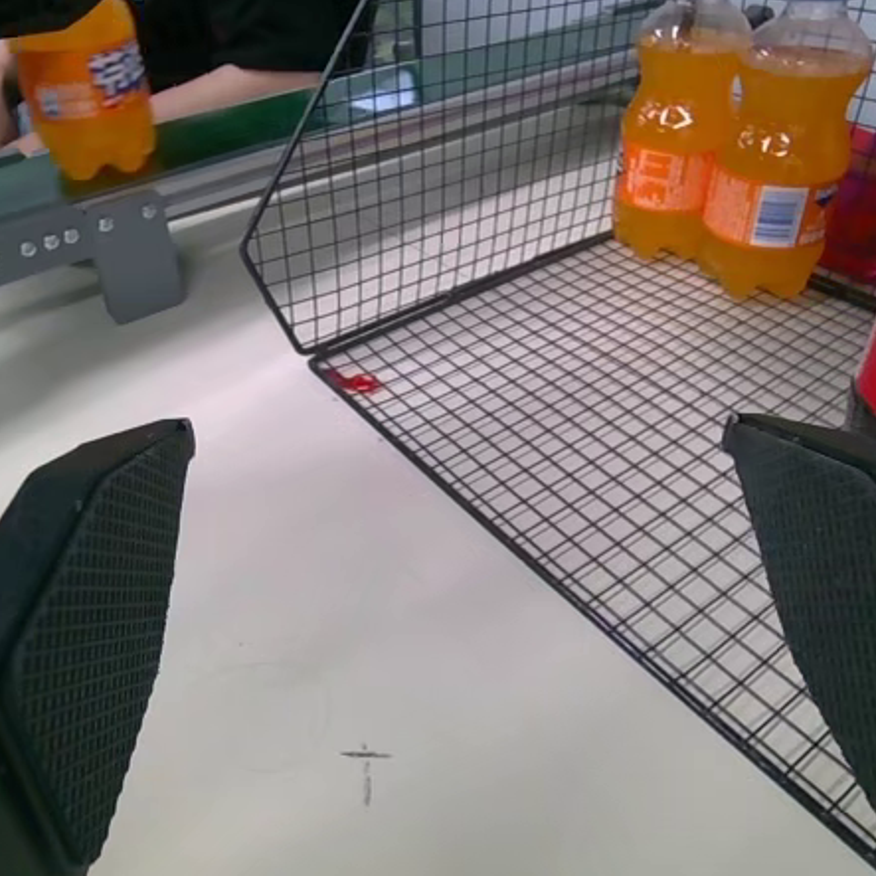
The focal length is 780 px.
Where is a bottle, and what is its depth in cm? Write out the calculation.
Location: (782, 165)
Endpoints: (737, 111), (848, 139)
Size in the image = sqrt((848 - 737)**2 + (139 - 111)**2) = 114 px
Actual size ~ 5.4 cm
Distance = focal length * actual size / size in the image = 780 * 5.4 / 114 = 36.9 cm
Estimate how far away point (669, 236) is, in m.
0.446
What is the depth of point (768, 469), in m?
0.090
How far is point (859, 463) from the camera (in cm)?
7.5
